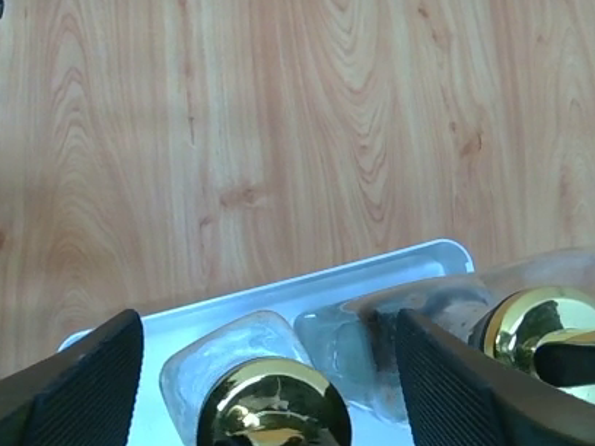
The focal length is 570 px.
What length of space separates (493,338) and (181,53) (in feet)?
1.13

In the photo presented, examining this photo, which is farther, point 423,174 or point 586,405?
point 423,174

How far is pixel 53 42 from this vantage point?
40.7 centimetres

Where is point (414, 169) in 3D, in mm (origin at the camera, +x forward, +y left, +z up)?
(430, -87, 39)

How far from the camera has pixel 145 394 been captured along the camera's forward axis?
1.195ft

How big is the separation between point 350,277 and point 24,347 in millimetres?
224

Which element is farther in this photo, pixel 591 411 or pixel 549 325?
pixel 549 325

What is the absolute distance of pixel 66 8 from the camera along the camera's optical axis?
41.4 centimetres

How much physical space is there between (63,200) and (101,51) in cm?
11.4

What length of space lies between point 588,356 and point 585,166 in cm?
38.1

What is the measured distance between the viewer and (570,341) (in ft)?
0.41

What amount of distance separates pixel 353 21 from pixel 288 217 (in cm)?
16.6

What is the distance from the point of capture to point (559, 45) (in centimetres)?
47.2

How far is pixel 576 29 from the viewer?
0.48m

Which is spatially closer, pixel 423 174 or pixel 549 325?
pixel 549 325

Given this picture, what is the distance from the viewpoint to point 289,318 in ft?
1.27

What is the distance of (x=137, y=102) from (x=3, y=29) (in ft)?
0.36

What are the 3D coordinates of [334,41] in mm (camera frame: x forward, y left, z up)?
(442, -28, 139)

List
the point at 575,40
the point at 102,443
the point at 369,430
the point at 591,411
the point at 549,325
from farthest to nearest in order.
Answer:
the point at 575,40, the point at 369,430, the point at 549,325, the point at 102,443, the point at 591,411

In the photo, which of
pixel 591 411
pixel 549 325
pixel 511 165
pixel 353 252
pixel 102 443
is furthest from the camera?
pixel 511 165

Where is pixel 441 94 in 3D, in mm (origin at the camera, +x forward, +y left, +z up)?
(446, -111, 99)

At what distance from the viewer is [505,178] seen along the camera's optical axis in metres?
0.44

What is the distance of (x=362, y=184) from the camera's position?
421mm
